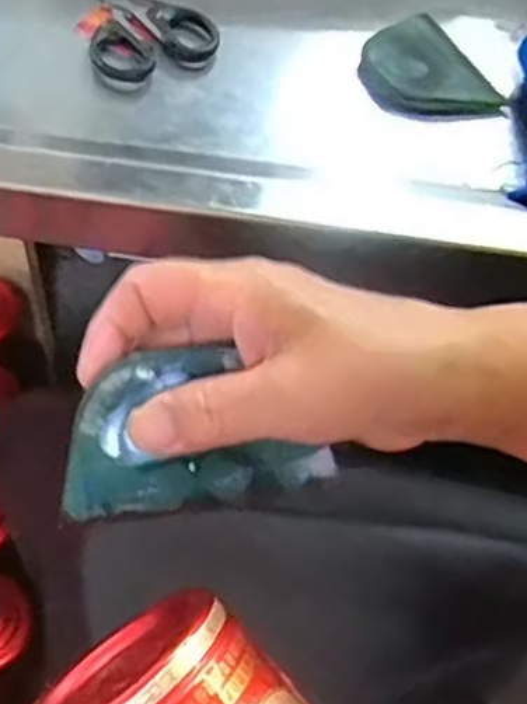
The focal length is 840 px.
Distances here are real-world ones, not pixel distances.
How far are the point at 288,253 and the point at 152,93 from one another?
11.6 centimetres

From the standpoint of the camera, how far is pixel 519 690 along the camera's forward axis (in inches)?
12.28

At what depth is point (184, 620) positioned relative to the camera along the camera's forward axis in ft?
0.82

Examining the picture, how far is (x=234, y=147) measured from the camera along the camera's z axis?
414 mm

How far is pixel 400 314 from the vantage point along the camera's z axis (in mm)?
282

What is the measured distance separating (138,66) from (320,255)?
0.15 meters

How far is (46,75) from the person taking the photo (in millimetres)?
450

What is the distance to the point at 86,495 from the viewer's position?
0.945 feet

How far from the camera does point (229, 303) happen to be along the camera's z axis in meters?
0.28

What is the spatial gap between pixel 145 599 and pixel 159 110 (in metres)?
0.26

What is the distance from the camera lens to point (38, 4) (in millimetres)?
478

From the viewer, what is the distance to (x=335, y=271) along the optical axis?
1.342ft

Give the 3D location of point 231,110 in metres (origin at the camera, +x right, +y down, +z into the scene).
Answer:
(-0.018, -0.126, 0.433)

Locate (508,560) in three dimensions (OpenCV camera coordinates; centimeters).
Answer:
(10.2, 8.8, 37.2)

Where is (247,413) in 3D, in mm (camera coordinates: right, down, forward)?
(-6, 19, 268)
